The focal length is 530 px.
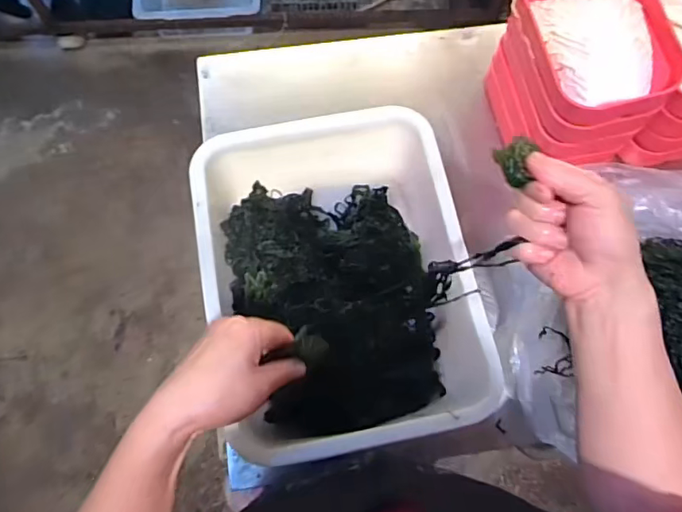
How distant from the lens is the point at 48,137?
1505mm

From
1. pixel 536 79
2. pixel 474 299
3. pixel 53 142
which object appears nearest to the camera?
pixel 474 299

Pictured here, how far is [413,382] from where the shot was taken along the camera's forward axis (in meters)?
0.554

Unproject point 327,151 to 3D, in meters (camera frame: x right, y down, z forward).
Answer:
(-0.016, -0.124, 0.627)

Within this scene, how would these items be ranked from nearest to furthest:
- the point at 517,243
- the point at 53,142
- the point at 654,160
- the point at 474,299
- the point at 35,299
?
1. the point at 517,243
2. the point at 474,299
3. the point at 654,160
4. the point at 35,299
5. the point at 53,142

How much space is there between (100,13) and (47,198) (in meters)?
0.539

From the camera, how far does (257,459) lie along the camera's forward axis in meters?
0.461

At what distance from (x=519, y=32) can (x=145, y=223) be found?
1.097m

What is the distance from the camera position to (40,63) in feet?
5.061

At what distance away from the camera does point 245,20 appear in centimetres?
157.9

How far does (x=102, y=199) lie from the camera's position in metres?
1.434

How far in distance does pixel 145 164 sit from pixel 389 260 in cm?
107.0

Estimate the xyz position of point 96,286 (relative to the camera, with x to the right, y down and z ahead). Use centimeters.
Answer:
(-63.1, 7.9, 136.3)

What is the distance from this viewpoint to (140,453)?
13.82 inches

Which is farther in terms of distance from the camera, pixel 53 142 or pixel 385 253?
pixel 53 142

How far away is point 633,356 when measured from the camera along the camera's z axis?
1.219 ft

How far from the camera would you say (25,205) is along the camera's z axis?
1.461 meters

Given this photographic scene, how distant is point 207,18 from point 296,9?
0.270 meters

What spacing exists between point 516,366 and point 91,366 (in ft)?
3.762

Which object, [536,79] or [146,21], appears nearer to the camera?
[536,79]

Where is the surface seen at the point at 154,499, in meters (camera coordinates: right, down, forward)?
(-0.125, 0.163, 0.354)

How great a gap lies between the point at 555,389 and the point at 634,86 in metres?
0.309
